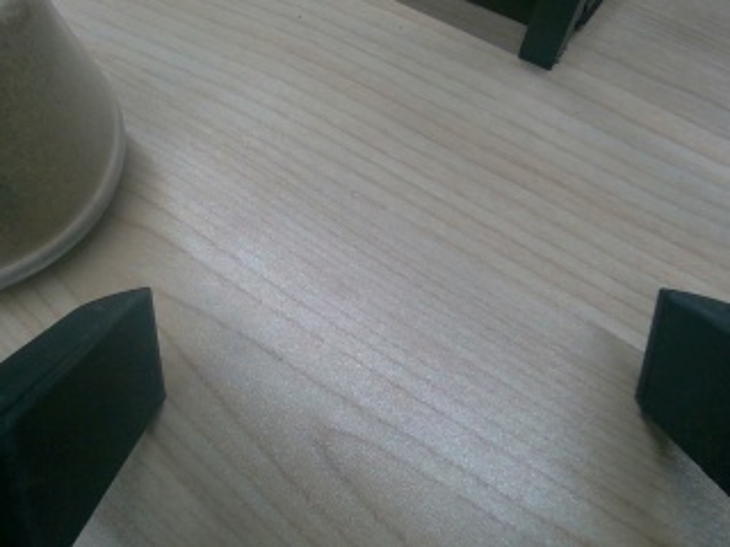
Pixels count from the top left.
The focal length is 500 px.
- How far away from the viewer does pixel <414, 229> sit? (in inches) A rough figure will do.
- around 7 inches
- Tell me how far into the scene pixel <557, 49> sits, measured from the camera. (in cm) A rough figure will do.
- around 19 centimetres
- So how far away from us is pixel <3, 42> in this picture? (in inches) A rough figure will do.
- around 5 inches
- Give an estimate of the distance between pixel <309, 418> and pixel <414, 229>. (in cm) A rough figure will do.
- around 7 centimetres
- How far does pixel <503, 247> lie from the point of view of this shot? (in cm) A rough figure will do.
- around 16 centimetres
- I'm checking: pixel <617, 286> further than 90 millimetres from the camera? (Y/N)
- Y
